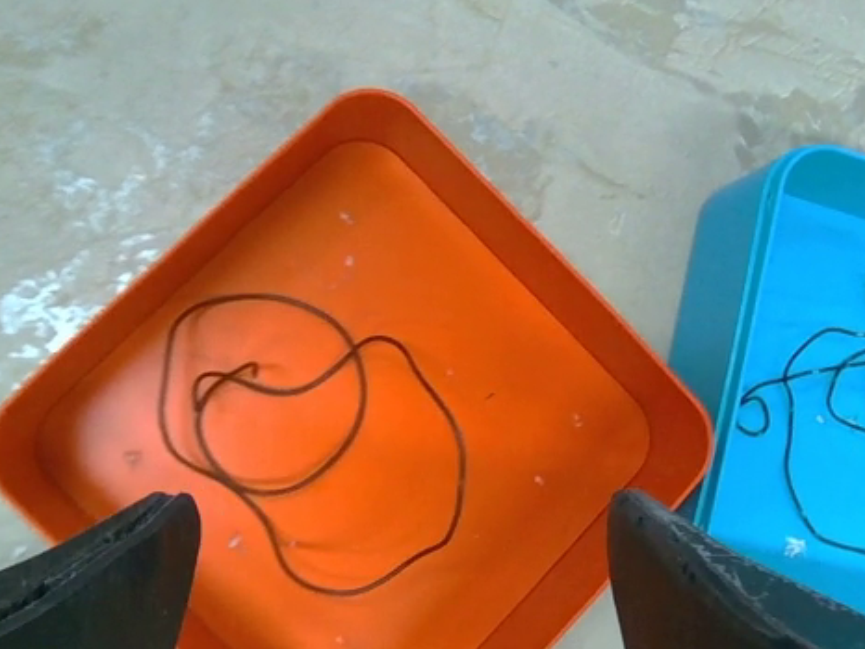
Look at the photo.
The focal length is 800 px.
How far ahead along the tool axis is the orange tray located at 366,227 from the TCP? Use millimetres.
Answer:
179 millimetres
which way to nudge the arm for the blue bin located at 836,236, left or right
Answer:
right
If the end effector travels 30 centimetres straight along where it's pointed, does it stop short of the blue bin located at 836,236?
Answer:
nope
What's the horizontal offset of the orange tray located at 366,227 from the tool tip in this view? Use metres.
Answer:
left 0.022 metres
